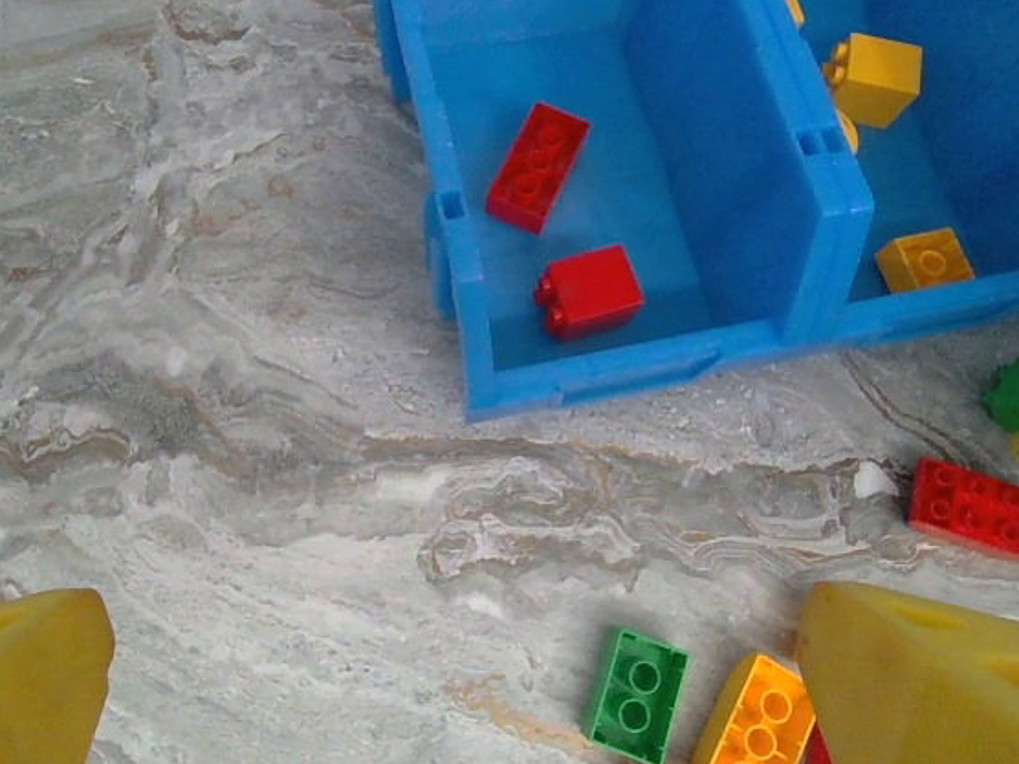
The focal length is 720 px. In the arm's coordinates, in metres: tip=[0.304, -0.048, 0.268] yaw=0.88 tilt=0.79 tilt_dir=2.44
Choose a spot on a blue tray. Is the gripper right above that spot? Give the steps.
Blue tray: pixel (646, 24)
Spot straight below the gripper: (441, 615)
Error right in the picture ≈ 0.107 m
Error up in the picture ≈ 0.299 m
Picture right, in the arm's axes = (cos(yaw), sin(yaw)) = (cos(0.88), sin(0.88)) = (0.637, 0.771)
Picture up, in the arm's axes = (-sin(yaw), cos(yaw)) = (-0.771, 0.637)
Move = error right × picture right + error up × picture up = 0.107 × (0.637, 0.771) + 0.299 × (-0.771, 0.637) = (-0.162, 0.273) m
New position = tip + move = (0.304, -0.048) + (-0.162, 0.273) = (0.142, 0.225) m
Distance to move = √((-0.162)² + 0.273²) = 0.317 m
Lined up (within 0.02 m)? 0.317 ≥ 0.02, so no
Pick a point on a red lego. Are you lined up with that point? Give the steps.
Red lego: pixel (532, 176)
Spot straight below the gripper: (441, 615)
Error right in the picture ≈ 0.045 m
Error up in the picture ≈ 0.214 m
Picture right, in the arm's axes = (cos(yaw), sin(yaw)) = (cos(0.88), sin(0.88)) = (0.637, 0.771)
Picture up, in the arm's axes = (-sin(yaw), cos(yaw)) = (-0.771, 0.637)
Move = error right × picture right + error up × picture up = 0.045 × (0.637, 0.771) + 0.214 × (-0.771, 0.637) = (-0.136, 0.171) m
New position = tip + move = (0.304, -0.048) + (-0.136, 0.171) = (0.168, 0.123) m
Distance to move = √((-0.136)² + 0.171²) = 0.218 m
Lined up (within 0.02 m)? 0.218 ≥ 0.02, so no
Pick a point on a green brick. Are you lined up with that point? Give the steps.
Green brick: pixel (642, 671)
Spot straight below the gripper: (441, 615)
Error right in the picture ≈ 0.086 m
Error up in the picture ≈ -0.022 m
Picture right, in the arm's axes = (cos(yaw), sin(yaw)) = (cos(0.88), sin(0.88)) = (0.637, 0.771)
Picture up, in the arm's axes = (-sin(yaw), cos(yaw)) = (-0.771, 0.637)
Move = error right × picture right + error up × picture up = 0.086 × (0.637, 0.771) + (-0.022) × (-0.771, 0.637) = (0.072, 0.052) m
New position = tip + move = (0.304, -0.048) + (0.072, 0.052) = (0.376, 0.004) m
Distance to move = √(0.072² + 0.052²) = 0.089 m
Lined up (within 0.02 m)? 0.089 ≥ 0.02, so no
